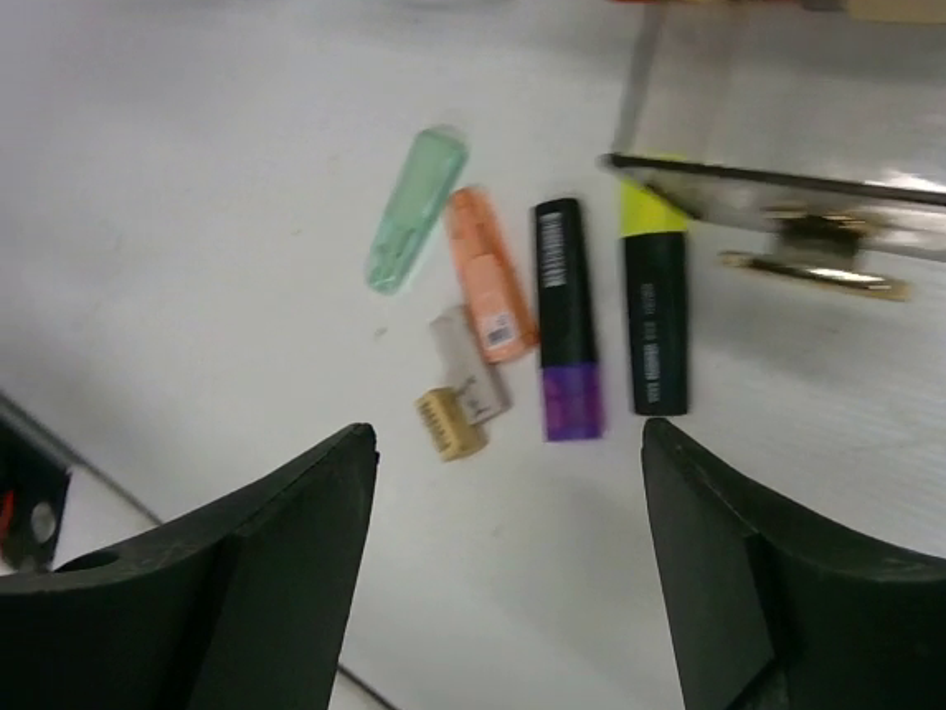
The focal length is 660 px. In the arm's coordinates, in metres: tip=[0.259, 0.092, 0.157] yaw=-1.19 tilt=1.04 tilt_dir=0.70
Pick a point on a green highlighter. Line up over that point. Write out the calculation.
Green highlighter: at (438, 154)
Spot straight below the gripper: (680, 417)
Error right in the image ≈ -0.107 m
Error up in the image ≈ 0.127 m
Image right, in the arm's axes = (cos(yaw), sin(yaw)) = (cos(-1.19), sin(-1.19)) = (0.372, -0.928)
Image up, in the arm's axes = (-sin(yaw), cos(yaw)) = (0.928, 0.372)
Move = error right × image right + error up × image up = -0.107 × (0.372, -0.928) + 0.127 × (0.928, 0.372) = (0.078, 0.147) m
Goal = tip + move = (0.259, 0.092) + (0.078, 0.147) = (0.337, 0.239) m
Distance to move = √(0.078² + 0.147²) = 0.166 m
Lined up before moving (within 0.02 m)? 0.166 ≥ 0.02, so no
